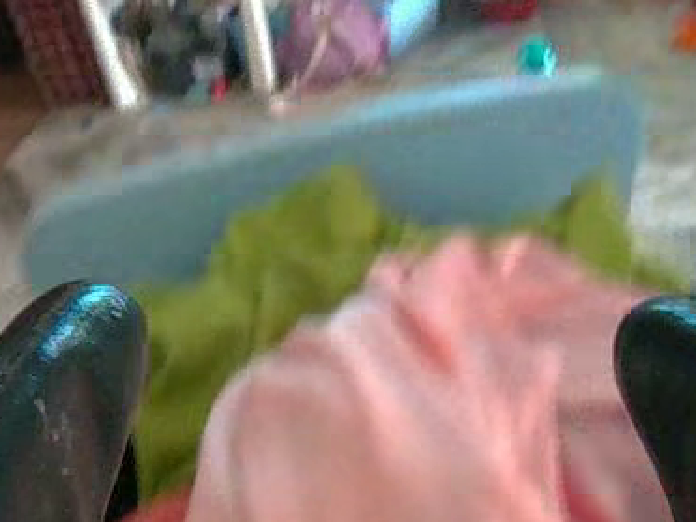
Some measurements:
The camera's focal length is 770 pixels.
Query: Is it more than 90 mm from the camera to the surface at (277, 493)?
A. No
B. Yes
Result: B.
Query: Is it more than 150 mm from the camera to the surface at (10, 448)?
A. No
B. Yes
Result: A.
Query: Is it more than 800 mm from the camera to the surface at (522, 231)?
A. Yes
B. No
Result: B.
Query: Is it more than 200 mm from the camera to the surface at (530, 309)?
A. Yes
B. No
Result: A.
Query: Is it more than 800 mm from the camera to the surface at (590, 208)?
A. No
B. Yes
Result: A.
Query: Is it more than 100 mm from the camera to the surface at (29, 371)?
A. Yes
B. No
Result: B.
